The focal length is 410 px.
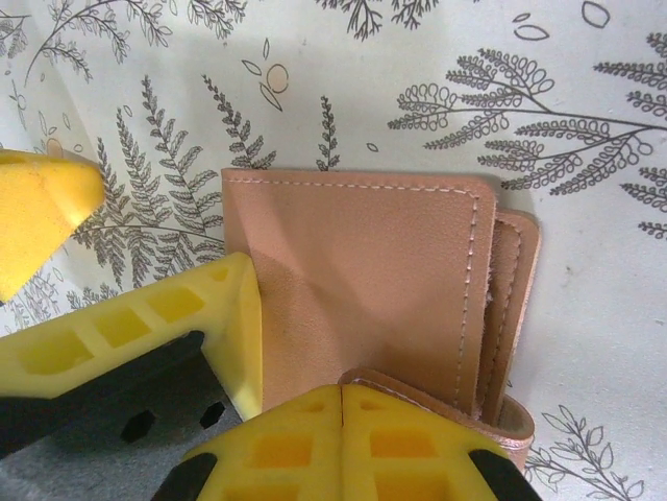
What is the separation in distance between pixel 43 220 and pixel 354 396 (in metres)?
0.14

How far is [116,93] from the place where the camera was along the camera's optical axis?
0.14 meters

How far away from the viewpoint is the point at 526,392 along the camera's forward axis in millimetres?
92

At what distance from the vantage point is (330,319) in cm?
10.5

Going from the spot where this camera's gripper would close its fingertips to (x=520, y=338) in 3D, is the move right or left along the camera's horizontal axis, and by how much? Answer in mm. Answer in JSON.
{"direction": "right", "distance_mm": 40}

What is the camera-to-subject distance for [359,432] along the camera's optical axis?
0.225 ft

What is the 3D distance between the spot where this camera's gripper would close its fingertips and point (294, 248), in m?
0.04

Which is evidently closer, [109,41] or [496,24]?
[496,24]

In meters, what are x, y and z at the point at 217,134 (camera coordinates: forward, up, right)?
(0.124, 0.035, -0.037)

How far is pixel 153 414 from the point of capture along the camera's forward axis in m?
0.07

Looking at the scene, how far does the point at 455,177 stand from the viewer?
8.5 cm

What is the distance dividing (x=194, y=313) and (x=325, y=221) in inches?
1.46

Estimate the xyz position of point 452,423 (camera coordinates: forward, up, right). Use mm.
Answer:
(71, -30, 20)

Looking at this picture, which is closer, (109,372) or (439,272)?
(109,372)

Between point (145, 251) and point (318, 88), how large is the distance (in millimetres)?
97

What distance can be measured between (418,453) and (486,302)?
35 mm

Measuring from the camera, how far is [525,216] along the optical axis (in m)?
0.08

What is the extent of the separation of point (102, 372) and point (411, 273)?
0.06 m

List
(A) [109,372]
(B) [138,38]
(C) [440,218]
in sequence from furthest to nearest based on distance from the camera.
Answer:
(B) [138,38]
(C) [440,218]
(A) [109,372]

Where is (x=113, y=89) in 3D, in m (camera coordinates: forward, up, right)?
(0.146, 0.058, -0.081)

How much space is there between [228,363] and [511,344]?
0.06m

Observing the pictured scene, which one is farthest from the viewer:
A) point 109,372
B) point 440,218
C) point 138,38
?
point 138,38

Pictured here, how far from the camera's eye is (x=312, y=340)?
11.0 cm

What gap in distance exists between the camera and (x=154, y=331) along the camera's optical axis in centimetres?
7.7

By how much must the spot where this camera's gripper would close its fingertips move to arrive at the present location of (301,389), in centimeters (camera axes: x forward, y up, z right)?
(2.2, -0.4, -1.1)

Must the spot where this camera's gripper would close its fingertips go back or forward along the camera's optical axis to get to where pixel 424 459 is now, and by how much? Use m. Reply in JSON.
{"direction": "back", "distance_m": 0.032}

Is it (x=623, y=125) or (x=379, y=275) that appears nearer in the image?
(x=623, y=125)
